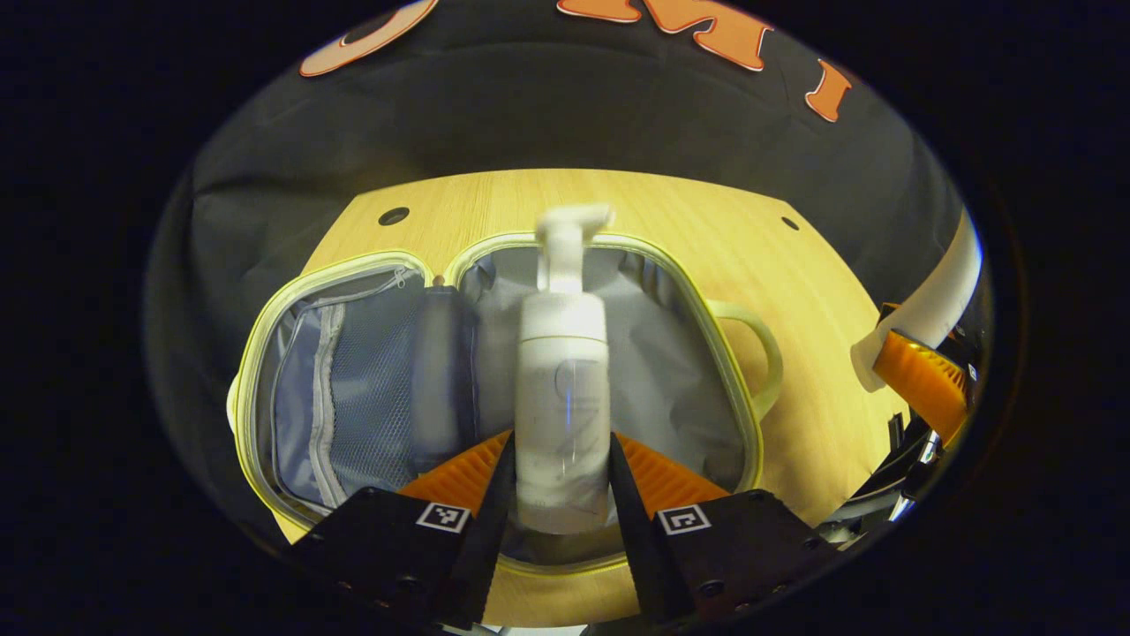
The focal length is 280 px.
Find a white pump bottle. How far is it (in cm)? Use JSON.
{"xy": [562, 427], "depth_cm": 11.3}
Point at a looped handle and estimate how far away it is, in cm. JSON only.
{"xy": [727, 312], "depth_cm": 24.8}
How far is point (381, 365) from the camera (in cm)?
20.5
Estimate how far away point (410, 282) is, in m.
0.25
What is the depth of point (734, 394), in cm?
17.4
